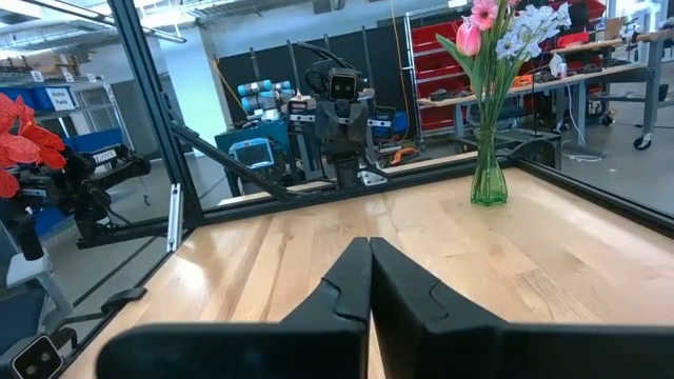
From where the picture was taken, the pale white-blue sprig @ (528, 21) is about 46cm away.
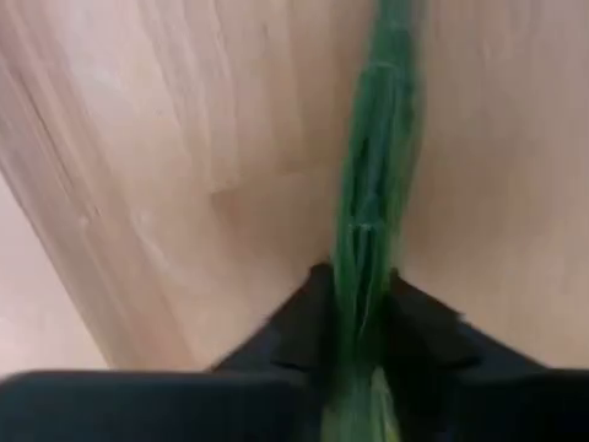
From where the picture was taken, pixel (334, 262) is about 10cm away.
